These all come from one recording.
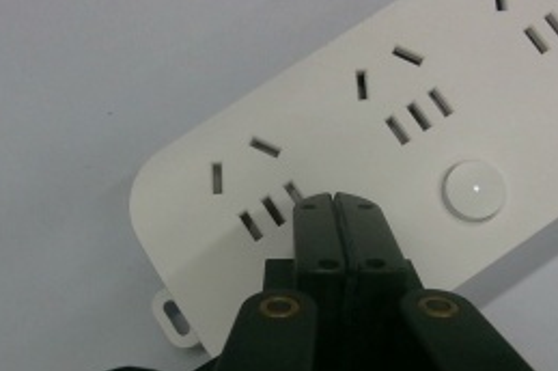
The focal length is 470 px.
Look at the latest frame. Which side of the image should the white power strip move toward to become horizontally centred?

left

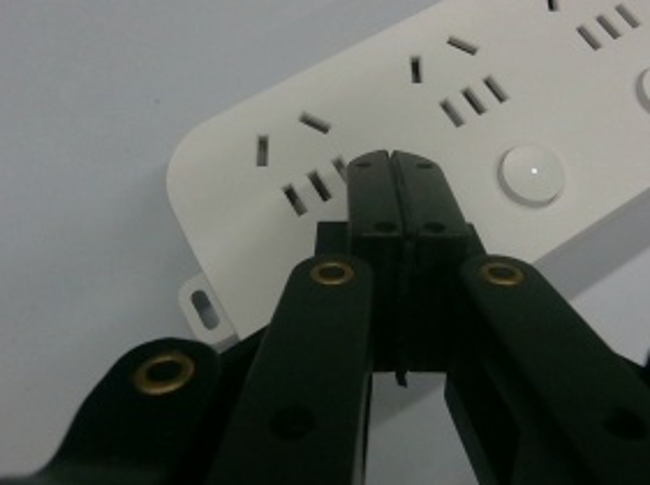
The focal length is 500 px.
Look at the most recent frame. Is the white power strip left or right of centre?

right

